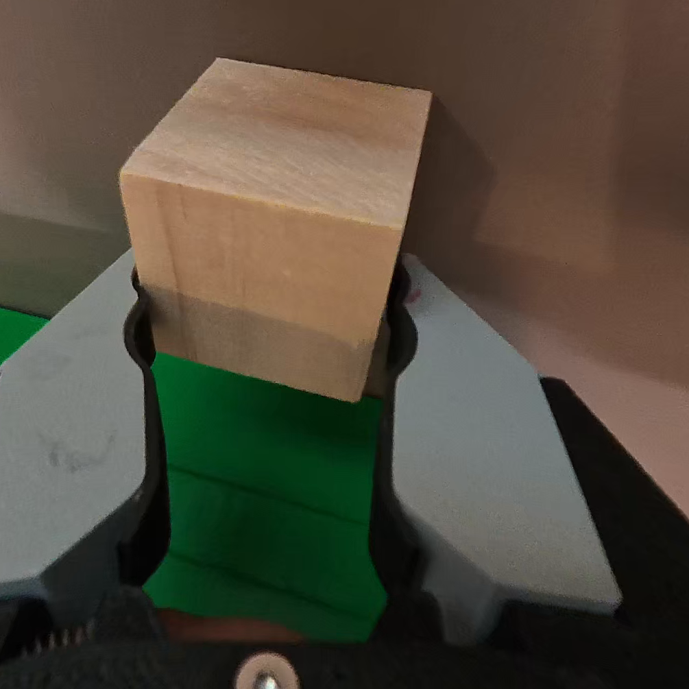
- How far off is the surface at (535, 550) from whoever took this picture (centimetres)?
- The depth is 7.1 cm.
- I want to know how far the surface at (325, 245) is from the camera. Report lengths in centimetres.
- Approximately 9.4 cm.
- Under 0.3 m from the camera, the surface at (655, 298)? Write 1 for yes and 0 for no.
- 1
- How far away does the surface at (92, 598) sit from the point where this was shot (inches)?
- 2.6 in.
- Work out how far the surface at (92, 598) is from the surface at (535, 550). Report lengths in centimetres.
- Looks like 5.4 cm.
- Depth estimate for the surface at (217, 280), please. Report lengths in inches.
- It's roughly 4.2 in from the lens.
